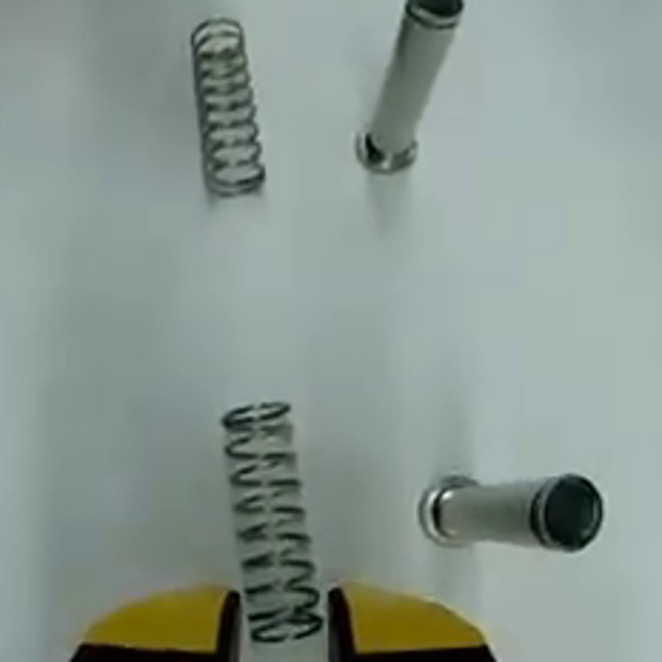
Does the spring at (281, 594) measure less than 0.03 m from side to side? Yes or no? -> Yes.
